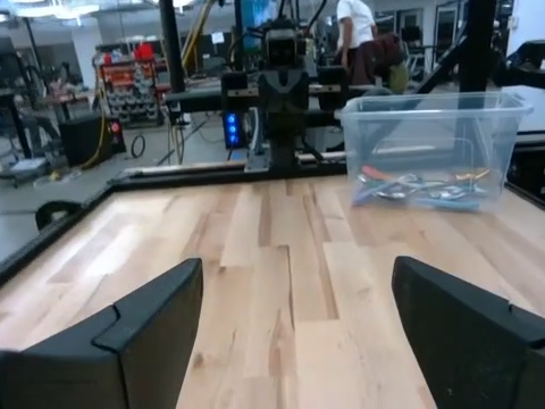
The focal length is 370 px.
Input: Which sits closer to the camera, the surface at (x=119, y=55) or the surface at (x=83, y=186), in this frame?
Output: the surface at (x=83, y=186)
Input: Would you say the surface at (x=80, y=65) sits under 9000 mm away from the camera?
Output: yes
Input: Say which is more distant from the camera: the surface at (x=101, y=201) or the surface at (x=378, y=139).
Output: the surface at (x=101, y=201)
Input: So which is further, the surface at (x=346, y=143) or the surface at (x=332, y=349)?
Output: the surface at (x=346, y=143)
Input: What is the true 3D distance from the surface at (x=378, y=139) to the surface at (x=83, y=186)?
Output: 4126 mm
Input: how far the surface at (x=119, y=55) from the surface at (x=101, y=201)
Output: 4776 mm
